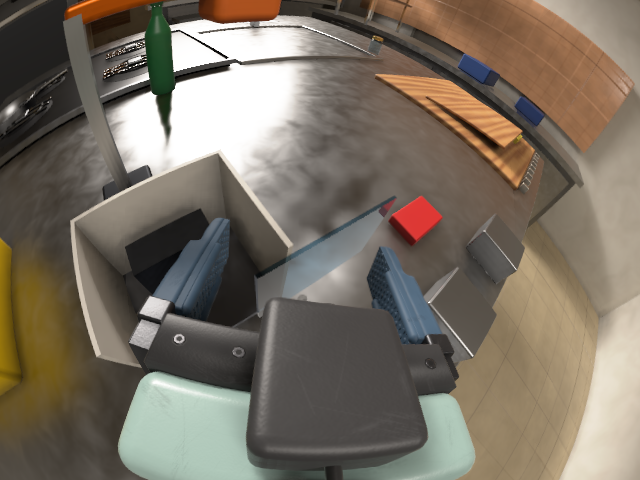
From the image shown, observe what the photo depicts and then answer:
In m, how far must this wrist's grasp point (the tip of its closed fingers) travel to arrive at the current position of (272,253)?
0.083

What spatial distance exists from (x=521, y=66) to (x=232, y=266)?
323.4 cm

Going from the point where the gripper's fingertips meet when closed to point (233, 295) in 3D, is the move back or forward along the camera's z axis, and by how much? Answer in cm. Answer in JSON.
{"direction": "forward", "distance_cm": 12.6}

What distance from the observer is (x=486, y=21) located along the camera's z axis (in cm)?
154.7

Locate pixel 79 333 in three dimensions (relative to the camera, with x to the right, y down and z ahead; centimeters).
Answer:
(-31.9, 12.4, 20.2)

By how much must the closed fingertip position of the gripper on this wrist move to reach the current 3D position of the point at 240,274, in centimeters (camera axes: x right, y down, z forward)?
(-8.9, 3.6, 14.2)

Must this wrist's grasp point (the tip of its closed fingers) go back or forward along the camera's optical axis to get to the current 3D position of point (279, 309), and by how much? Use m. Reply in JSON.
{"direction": "back", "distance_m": 0.107}

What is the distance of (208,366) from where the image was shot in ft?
0.180

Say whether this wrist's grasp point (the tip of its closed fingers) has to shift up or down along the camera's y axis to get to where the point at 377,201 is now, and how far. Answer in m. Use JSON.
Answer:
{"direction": "up", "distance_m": 0.076}

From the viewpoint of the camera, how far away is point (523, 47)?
1.422m

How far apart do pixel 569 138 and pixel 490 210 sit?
2.769m

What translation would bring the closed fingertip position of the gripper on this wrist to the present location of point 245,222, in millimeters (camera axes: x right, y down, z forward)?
(-70, -26, 103)

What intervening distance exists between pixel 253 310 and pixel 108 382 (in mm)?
219

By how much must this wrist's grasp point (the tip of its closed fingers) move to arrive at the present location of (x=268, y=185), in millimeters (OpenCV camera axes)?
(-74, -97, 242)

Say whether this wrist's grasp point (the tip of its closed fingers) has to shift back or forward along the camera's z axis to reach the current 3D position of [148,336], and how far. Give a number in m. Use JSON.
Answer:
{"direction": "back", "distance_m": 0.093}

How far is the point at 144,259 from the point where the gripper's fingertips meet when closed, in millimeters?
180

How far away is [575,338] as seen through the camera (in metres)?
1.491

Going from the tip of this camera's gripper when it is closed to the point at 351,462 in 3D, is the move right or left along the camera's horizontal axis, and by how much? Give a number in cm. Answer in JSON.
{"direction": "right", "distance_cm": 1.6}

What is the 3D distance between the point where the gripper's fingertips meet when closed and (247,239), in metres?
0.149

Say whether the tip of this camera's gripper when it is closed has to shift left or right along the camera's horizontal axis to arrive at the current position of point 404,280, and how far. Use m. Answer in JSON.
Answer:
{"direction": "right", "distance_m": 0.056}
